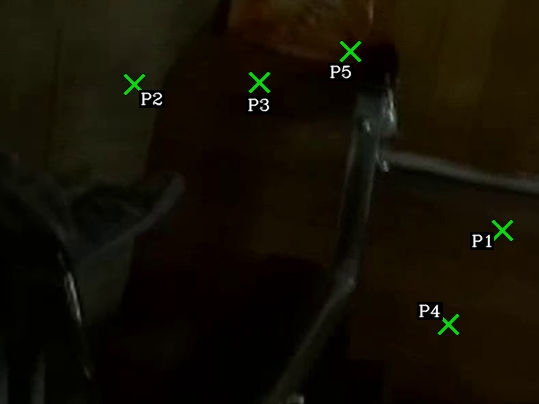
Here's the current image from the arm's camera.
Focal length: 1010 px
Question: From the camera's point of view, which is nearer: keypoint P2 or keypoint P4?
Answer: The closer one is keypoint P2.

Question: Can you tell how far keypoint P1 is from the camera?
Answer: That's 0.961 m.

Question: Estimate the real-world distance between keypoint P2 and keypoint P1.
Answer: They're about 0.373 m apart.

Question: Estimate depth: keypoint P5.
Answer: Estimated at 0.936 m.

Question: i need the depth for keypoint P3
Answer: Close to 0.973 m.

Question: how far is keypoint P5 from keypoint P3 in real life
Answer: roughly 0.093 m

